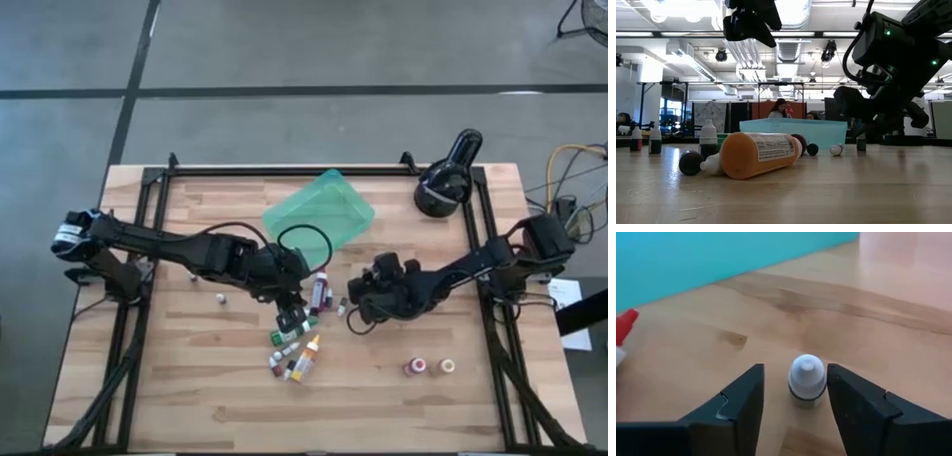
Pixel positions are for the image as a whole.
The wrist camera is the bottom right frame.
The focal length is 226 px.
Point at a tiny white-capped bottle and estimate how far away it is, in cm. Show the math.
Location: (806, 380)
Edge pixels: (788, 380), (826, 380)
Size in pixels = 826 - 788 = 38 px
True size ~ 1.9 cm
Depth = focal length * true size / size in pixels = 226 * 1.9 / 38 = 11.3 cm
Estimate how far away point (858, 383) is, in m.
0.084
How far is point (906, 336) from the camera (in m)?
0.140
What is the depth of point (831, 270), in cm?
17.2
